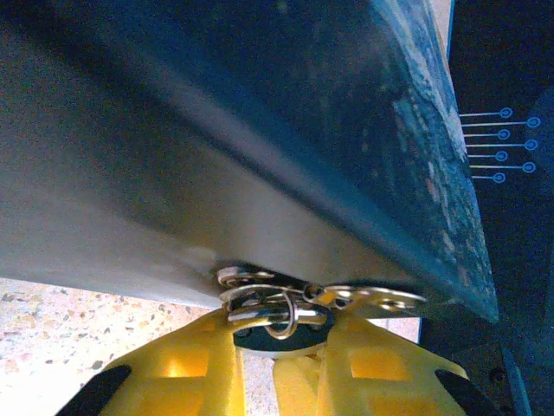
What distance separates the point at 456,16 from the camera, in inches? 24.6in
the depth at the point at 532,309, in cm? 52.8cm
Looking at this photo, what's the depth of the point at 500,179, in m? 0.565m
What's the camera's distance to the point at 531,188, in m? 0.541m
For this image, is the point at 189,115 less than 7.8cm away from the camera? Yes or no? Yes
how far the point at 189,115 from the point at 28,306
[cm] 10.6cm
